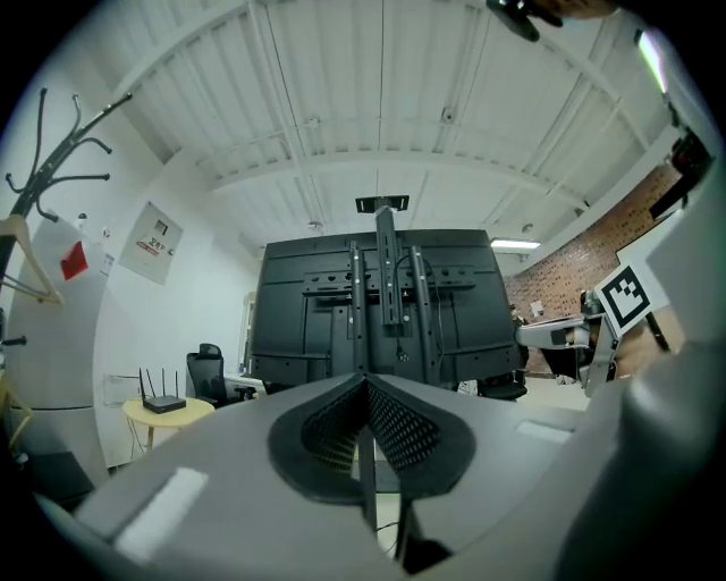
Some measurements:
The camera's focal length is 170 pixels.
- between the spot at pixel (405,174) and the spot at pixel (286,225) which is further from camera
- Looks like the spot at pixel (286,225).
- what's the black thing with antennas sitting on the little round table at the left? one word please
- router
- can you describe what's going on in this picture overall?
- it's a fisheye view of an indoor room with a white ribbed ceiling, with gripper fingers at the bottom pointing toward the back of a big black display on a mount. on the left there's a coat rack, a fridge-like cabinet and a small yellow table, and on the right there's a brick wall and a black and white square marker.
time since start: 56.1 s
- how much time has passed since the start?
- 56.1 seconds have passed since the start.
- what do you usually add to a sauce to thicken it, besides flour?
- cornstarch mixed with cold water
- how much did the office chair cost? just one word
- unknown
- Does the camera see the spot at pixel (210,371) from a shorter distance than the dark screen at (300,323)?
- no
